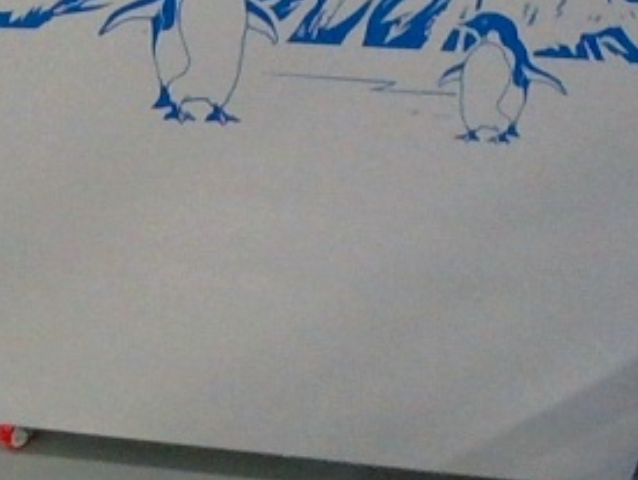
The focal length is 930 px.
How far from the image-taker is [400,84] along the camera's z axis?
1.717 feet

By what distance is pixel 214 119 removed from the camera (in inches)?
21.05

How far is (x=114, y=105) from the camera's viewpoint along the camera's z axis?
532 millimetres

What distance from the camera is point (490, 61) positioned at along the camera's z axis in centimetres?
51.6

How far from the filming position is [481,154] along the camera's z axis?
54.4cm

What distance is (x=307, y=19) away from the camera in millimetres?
505

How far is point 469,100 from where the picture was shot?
528mm

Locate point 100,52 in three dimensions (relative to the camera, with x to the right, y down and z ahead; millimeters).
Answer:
(-125, -108, 516)

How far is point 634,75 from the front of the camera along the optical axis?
520 mm

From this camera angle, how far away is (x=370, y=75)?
521 mm
